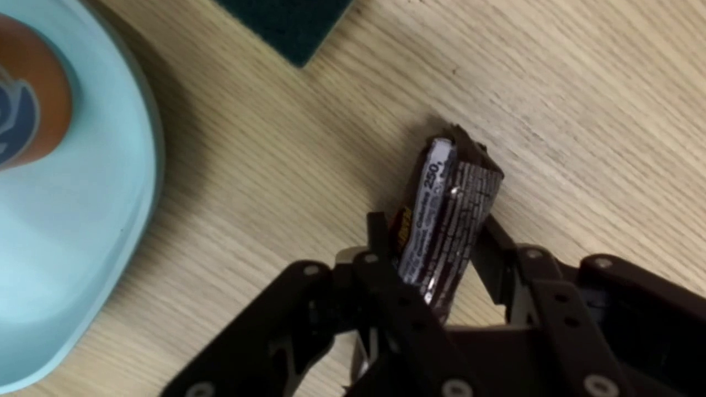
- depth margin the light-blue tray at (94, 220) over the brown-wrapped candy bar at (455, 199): 4.2 cm
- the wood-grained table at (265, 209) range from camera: 17.5 cm
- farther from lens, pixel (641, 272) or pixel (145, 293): pixel (145, 293)
